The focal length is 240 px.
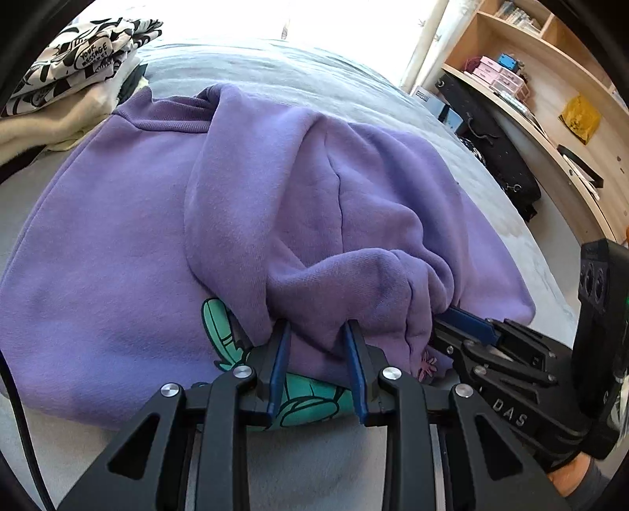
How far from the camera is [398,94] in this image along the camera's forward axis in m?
0.644

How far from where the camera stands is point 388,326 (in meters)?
0.112

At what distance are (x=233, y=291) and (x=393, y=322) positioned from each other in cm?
7.6

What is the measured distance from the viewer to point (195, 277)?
0.114 m

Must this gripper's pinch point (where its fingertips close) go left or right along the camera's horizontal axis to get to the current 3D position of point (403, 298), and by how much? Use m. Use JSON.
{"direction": "right", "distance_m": 0.043}

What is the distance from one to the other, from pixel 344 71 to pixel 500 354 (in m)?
0.806

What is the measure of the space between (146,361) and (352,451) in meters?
0.114

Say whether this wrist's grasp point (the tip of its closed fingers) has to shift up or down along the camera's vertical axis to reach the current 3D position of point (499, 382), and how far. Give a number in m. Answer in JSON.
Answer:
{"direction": "down", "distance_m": 0.022}

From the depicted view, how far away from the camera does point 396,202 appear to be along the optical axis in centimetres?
18.7

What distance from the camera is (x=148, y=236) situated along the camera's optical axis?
0.374 feet

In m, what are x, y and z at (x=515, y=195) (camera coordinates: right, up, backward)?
(0.867, 0.303, -0.736)

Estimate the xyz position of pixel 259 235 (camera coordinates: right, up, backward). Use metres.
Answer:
(-0.024, 0.014, -0.106)

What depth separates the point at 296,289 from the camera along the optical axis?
104mm

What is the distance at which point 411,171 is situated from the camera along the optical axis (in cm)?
19.1

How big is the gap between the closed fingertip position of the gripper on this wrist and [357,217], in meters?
0.078

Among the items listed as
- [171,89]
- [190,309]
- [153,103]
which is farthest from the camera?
[171,89]

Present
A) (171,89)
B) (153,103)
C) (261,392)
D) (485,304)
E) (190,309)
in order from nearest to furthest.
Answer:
1. (261,392)
2. (190,309)
3. (153,103)
4. (485,304)
5. (171,89)

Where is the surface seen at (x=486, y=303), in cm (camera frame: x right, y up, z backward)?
(18.2, -3.8, -20.5)

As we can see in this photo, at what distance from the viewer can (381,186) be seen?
0.624 ft

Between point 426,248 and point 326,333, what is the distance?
10.8 cm

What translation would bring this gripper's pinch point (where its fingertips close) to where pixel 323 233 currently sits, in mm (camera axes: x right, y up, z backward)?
(6, 55, -14)

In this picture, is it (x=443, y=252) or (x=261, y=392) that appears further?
(x=443, y=252)

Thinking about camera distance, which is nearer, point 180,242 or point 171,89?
point 180,242

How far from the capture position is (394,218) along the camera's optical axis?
0.541 feet

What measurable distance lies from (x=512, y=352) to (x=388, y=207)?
0.485 ft

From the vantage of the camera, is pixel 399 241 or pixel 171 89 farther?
pixel 171 89

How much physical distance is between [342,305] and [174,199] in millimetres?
118
